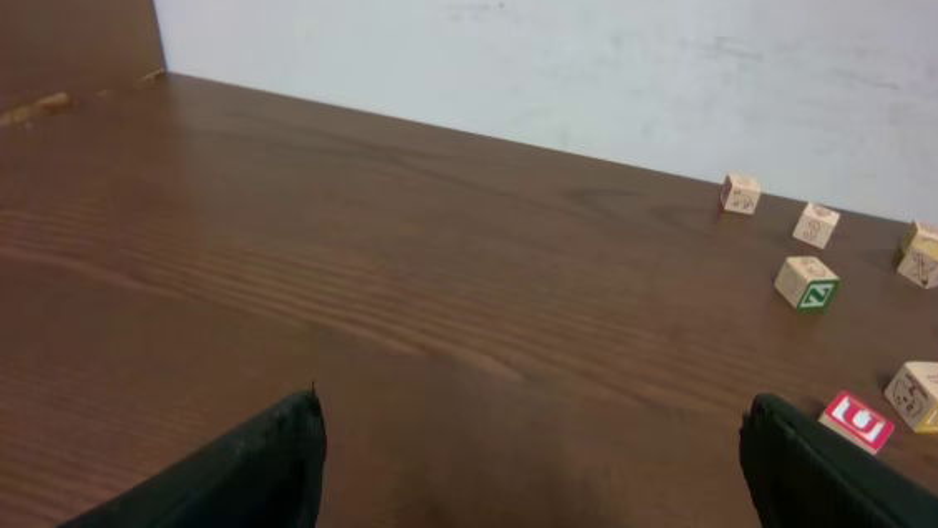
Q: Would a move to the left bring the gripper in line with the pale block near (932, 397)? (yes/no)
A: no
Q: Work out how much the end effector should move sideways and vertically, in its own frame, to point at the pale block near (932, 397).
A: right 9.3 inches and down 6.2 inches
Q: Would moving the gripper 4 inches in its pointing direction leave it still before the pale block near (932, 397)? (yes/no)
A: yes
